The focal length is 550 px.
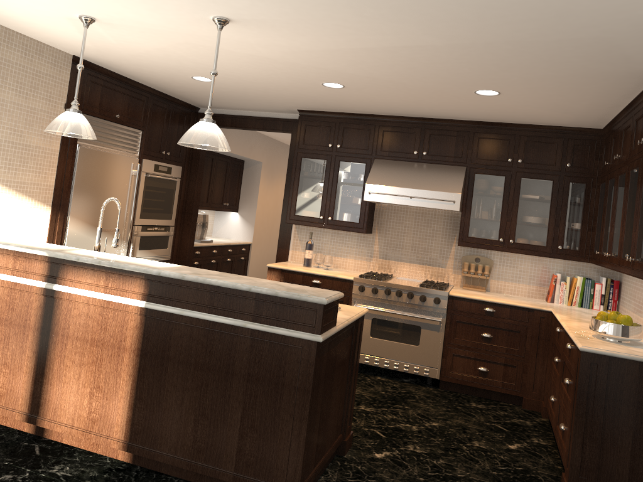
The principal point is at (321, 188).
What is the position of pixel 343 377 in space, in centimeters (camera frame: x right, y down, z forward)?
(13, 115, 337)

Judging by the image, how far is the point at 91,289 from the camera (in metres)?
3.14

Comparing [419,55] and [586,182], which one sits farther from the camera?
[586,182]

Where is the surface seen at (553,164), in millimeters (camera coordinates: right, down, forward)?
(2210, -228, 5282)

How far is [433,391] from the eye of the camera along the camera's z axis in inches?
199

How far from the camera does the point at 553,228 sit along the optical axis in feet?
17.2

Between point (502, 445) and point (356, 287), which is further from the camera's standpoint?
point (356, 287)

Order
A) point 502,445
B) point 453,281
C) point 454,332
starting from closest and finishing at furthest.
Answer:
point 502,445, point 454,332, point 453,281

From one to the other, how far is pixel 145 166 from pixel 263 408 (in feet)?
12.2

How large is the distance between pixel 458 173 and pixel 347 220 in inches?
48.7

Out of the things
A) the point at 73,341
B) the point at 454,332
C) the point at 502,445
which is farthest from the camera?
the point at 454,332

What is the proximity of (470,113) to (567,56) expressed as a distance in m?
1.93

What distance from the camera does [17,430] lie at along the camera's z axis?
3.30 meters

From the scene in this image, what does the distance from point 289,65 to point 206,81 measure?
4.14 ft

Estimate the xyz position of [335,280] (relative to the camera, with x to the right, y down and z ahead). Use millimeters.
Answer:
(134, 911, 5510)

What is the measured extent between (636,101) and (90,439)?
13.7 feet

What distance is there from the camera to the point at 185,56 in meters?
4.33

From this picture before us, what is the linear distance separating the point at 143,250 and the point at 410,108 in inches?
126

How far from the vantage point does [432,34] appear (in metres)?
3.15

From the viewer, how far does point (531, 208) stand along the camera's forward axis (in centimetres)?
531

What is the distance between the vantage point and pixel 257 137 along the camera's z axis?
8377 millimetres

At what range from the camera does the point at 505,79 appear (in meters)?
3.90

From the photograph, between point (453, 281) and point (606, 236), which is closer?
point (606, 236)
